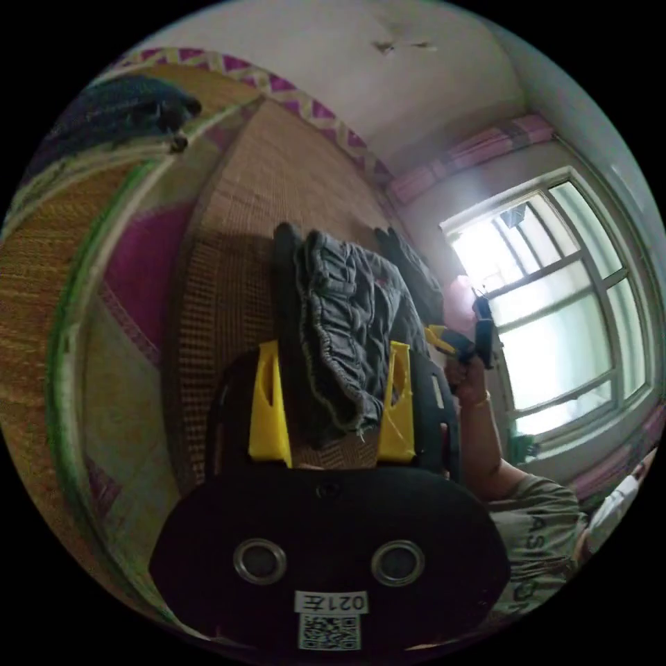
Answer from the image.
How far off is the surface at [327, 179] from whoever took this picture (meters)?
The surface at [327, 179] sits about 0.66 meters away.
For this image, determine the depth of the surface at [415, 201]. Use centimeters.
Roughly 174 centimeters.
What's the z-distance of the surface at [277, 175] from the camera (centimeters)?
It's about 39 centimeters away.
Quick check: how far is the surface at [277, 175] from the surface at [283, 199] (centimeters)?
I'd say 11 centimeters.
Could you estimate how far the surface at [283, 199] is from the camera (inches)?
It's about 15 inches away.
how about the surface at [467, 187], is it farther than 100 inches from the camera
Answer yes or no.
No
